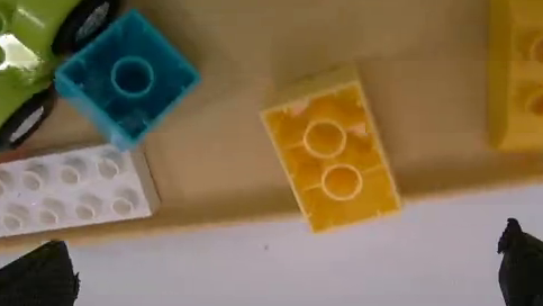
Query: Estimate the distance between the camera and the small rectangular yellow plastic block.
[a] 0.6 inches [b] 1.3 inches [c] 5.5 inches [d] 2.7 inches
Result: [c] 5.5 inches
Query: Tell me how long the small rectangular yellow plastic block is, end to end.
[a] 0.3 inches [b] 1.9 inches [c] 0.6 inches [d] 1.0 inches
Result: [b] 1.9 inches
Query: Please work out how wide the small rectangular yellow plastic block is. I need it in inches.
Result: 1.2 inches
